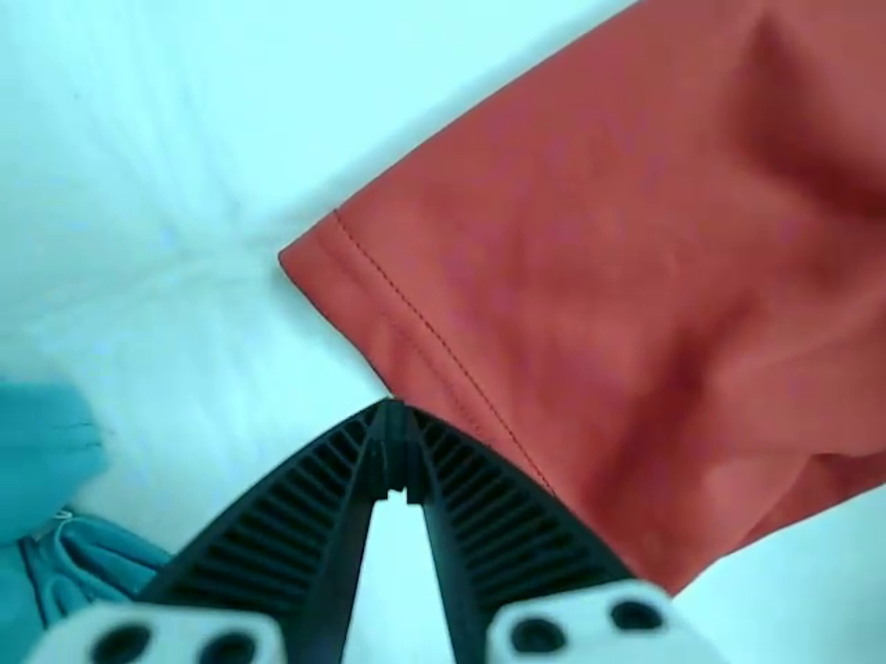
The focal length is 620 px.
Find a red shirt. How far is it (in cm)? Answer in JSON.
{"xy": [623, 277], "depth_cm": 16.7}
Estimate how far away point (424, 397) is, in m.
0.176
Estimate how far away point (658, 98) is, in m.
0.152
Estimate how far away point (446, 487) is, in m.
0.103
